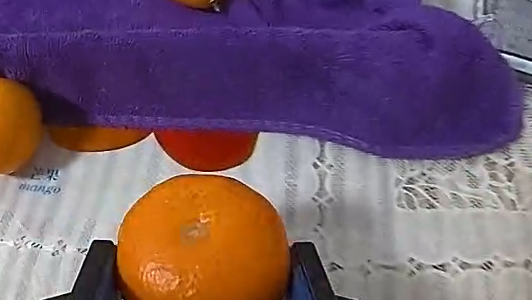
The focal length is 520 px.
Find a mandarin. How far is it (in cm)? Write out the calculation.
Pixel: (203, 261)
Edges: (117, 261), (288, 261)
Apparent span = 288 - 117 = 171 px
True span ≈ 3.5 cm
Depth = focal length * true span / apparent span = 520 * 3.5 / 171 = 10.6 cm
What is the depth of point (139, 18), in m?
0.23
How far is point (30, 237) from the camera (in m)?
0.16
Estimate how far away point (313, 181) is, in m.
0.17
